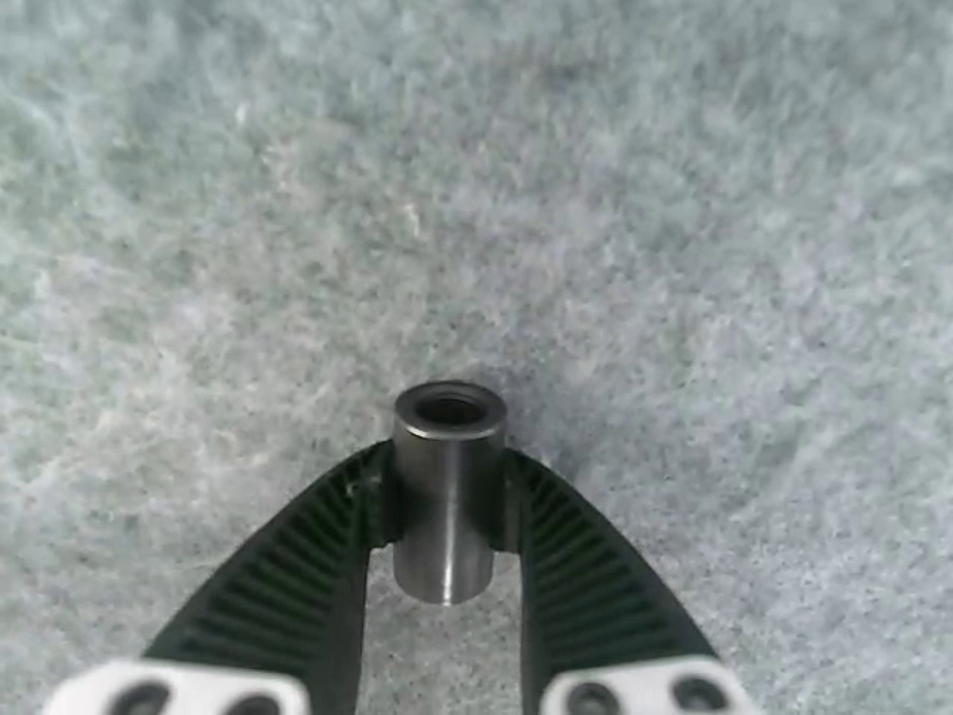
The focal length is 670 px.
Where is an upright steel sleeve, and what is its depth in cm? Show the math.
Position in the image: (447, 508)
Edge pixels: (449, 382), (449, 604)
Size in pixels = 604 − 382 = 222 px
Physical size ≈ 3.9 cm
Depth = focal length × physical size / size in pixels = 670 × 3.9 / 222 = 11.8 cm
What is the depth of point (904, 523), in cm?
13.5
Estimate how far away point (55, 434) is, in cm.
12.5
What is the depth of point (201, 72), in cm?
10.5
